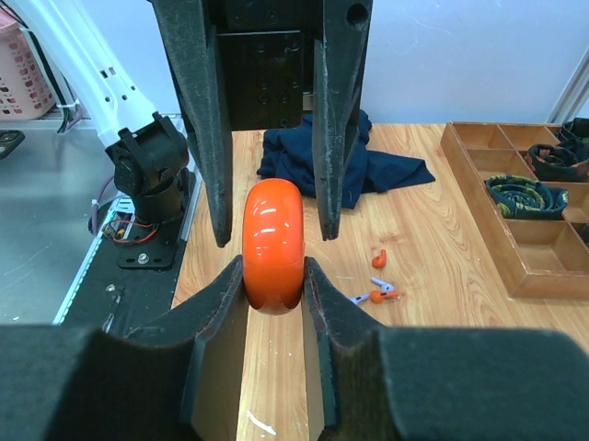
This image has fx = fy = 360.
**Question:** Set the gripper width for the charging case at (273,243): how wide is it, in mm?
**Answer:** 20 mm

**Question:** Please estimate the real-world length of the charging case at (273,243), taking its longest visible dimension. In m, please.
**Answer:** 0.046 m

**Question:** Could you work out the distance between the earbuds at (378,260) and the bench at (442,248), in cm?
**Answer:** 9.9 cm

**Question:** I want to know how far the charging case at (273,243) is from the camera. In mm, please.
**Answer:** 111 mm

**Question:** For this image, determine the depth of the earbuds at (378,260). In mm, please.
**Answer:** 466 mm

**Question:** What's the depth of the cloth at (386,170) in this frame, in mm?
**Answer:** 578 mm

